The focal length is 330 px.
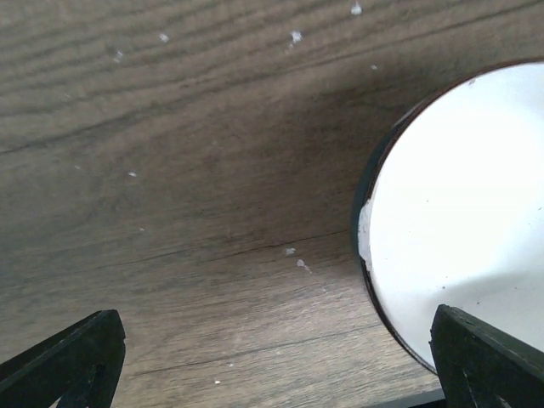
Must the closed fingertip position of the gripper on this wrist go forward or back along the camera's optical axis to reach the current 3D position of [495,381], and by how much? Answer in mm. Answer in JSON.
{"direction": "back", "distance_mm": 27}

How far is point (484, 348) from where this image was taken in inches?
2.79

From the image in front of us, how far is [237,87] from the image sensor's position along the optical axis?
172 millimetres

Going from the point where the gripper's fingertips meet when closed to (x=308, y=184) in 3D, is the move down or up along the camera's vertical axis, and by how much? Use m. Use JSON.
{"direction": "up", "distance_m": 0.046}

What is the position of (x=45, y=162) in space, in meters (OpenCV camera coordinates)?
(-0.125, -0.024, 0.179)

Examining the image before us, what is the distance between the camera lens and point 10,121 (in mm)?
179

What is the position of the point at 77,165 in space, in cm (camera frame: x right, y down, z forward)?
(-10.6, -2.2, 17.8)

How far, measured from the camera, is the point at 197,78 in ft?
0.57

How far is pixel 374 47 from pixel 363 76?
15 millimetres

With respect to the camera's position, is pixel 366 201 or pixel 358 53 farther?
pixel 358 53

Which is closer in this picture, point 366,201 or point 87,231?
point 366,201

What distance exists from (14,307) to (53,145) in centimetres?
9.2

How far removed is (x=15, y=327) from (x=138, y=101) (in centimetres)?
14.3

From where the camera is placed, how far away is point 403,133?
0.11 meters

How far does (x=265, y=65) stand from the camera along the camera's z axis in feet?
0.56

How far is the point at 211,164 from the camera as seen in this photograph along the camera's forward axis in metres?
0.17

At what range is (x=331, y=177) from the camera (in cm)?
17.1

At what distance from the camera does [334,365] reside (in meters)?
0.17

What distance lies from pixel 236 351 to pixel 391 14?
0.19m

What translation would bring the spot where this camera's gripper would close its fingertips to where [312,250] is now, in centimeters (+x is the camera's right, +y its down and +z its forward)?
(1.9, -1.2, 7.8)

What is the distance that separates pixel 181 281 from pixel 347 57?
145mm

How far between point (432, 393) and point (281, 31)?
20.4 centimetres

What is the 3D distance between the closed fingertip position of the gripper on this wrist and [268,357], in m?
0.09

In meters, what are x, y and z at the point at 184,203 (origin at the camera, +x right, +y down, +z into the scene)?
(-0.048, -0.002, 0.176)
